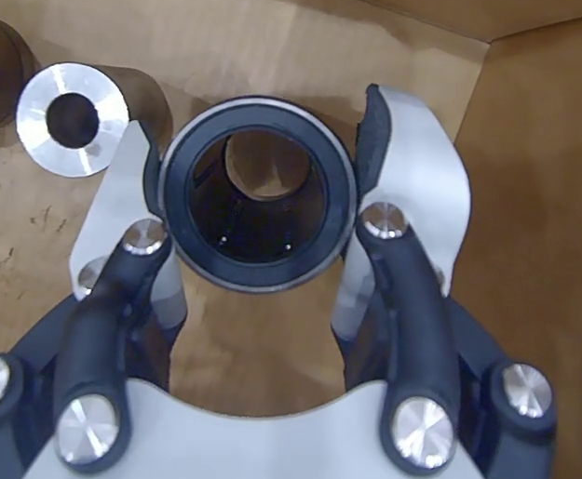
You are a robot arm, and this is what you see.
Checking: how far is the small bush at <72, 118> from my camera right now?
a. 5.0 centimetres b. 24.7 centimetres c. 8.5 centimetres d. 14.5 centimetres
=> d
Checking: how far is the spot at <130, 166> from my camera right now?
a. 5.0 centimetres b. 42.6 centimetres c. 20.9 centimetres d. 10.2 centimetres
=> d
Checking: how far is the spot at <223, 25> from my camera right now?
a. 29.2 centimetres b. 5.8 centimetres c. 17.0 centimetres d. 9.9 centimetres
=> c
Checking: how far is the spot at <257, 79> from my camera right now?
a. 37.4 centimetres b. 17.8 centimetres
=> b
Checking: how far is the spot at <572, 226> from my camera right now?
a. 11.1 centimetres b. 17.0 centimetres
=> a
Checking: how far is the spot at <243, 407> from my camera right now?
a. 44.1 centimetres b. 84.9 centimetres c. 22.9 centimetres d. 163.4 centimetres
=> c
